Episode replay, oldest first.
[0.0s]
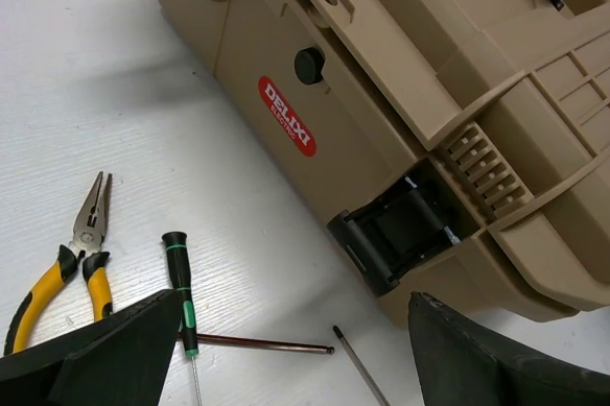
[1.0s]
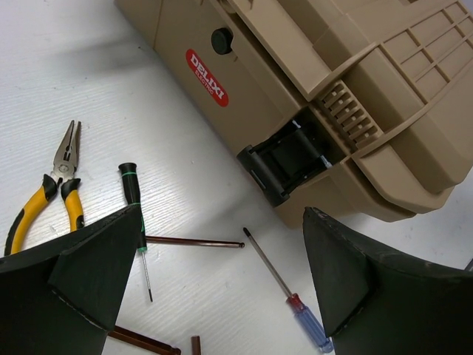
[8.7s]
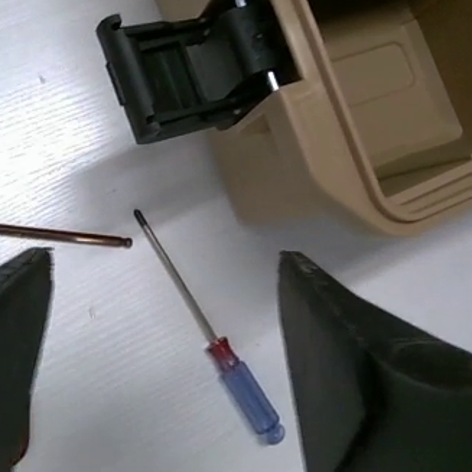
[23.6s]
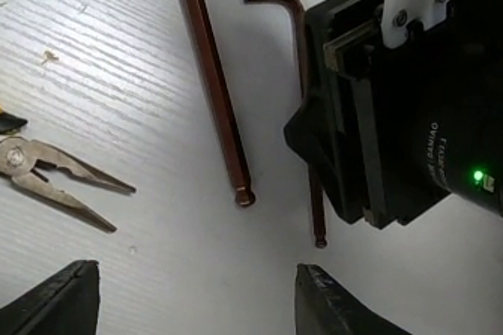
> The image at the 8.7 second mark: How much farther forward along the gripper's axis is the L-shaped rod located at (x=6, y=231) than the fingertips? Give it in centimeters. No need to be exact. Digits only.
12
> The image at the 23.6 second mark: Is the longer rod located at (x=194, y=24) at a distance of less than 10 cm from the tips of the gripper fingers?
No.
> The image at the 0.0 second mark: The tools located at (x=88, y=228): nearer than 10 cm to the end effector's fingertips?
No.
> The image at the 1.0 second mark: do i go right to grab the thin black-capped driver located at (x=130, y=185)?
No.
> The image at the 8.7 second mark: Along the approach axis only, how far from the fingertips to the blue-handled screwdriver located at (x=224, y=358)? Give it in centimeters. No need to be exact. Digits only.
7
